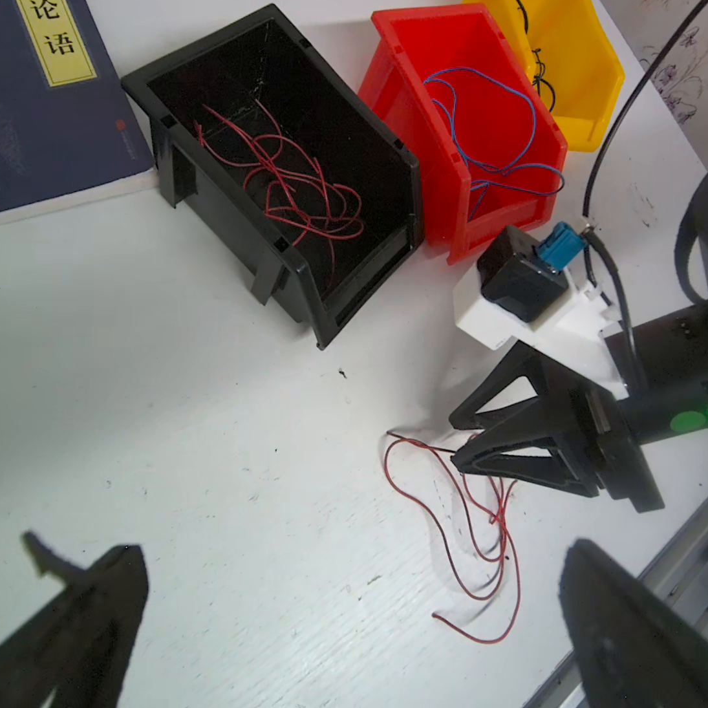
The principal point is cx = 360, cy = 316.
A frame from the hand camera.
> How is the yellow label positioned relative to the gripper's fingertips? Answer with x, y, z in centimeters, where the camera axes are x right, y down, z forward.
(-20.3, -22.0, 20.7)
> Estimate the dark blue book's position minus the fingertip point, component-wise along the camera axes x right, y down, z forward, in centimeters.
(-21.4, -15.6, 18.3)
